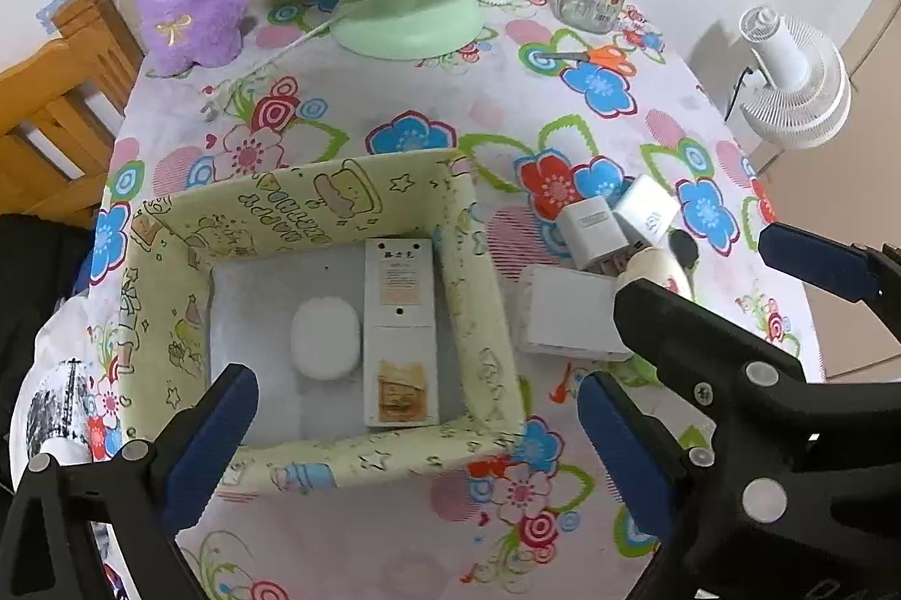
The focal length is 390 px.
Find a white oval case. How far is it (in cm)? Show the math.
Position in the image: (326, 338)
Opposite edges: (325, 296), (325, 381)
Span in pixels = 381 − 296 = 85 px
Physical span ≈ 5.4 cm
Distance = focal length × physical span / span in pixels = 390 × 5.4 / 85 = 24.8 cm
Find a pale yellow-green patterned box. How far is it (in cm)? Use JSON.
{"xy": [316, 194], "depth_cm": 21.2}
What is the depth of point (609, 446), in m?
0.09
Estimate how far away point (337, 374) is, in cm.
23.1
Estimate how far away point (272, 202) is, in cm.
20.9
